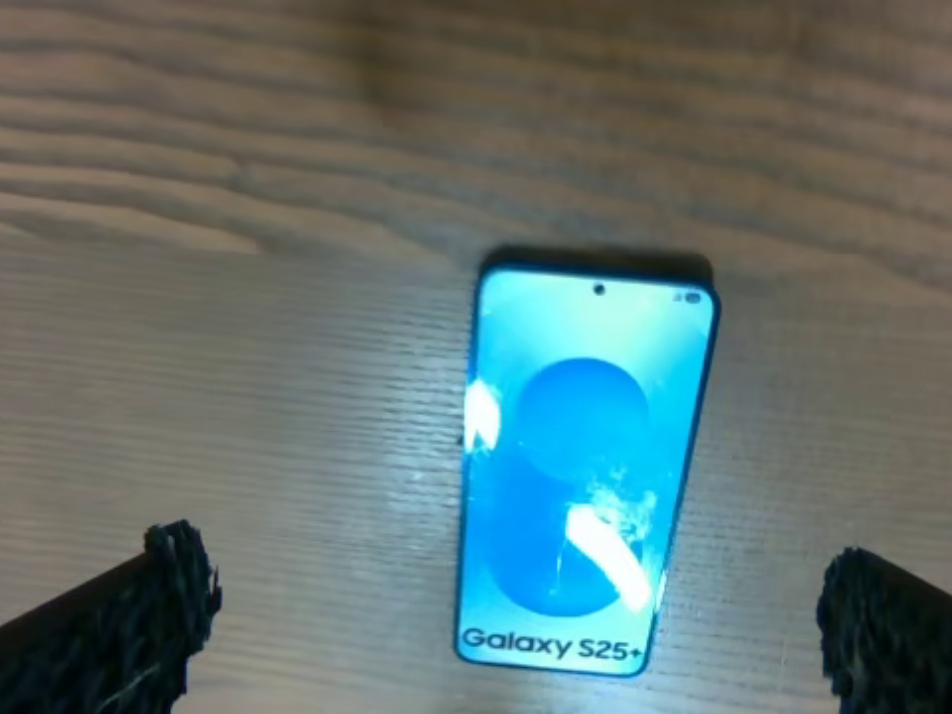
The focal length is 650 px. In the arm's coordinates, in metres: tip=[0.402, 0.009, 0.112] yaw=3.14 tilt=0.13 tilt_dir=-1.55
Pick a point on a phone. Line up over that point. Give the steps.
Phone: at (592, 344)
Where the gripper would land: (512, 347)
Offset right in the picture ≈ 0.025 m
Offset up in the picture ≈ 0.001 m
Picture right, in the arm's axes = (cos(yaw), sin(yaw)) = (cos(3.14), sin(3.14)) = (-1.000, 0.002)
Picture up, in the arm's axes = (-sin(yaw), cos(yaw)) = (-0.002, -1.000)
Move = offset right × picture right + offset up × picture up = 0.025 × (-1.000, 0.002) + 0.001 × (-0.002, -1.000) = (-0.025, -0.001) m
Goal = tip + move = (0.402, 0.009) + (-0.025, -0.001) = (0.377, 0.008) m
Length of the move = √((-0.025)² + (-0.001)²) = 0.025 m
Already lined up (within 0.02 m)? 0.025 ≥ 0.02, so no
